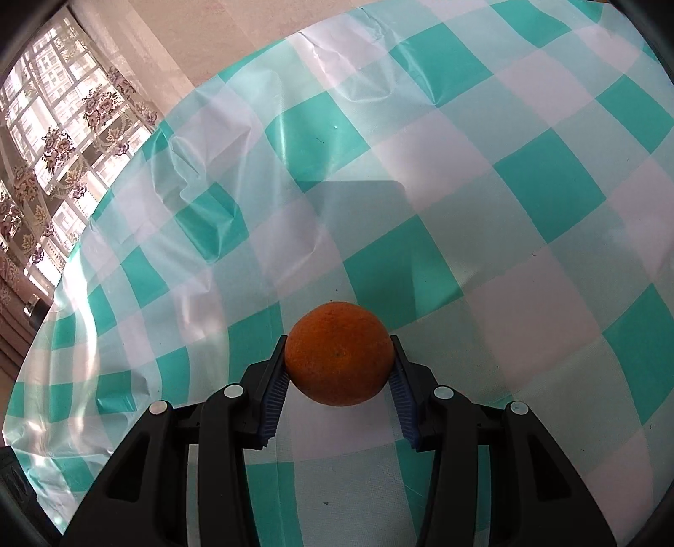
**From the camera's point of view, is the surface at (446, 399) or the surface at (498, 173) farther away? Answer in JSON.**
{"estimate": "surface at (498, 173)"}

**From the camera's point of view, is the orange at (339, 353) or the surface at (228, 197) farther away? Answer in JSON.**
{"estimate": "surface at (228, 197)"}

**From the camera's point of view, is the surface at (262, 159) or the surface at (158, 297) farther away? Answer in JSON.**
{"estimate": "surface at (158, 297)"}

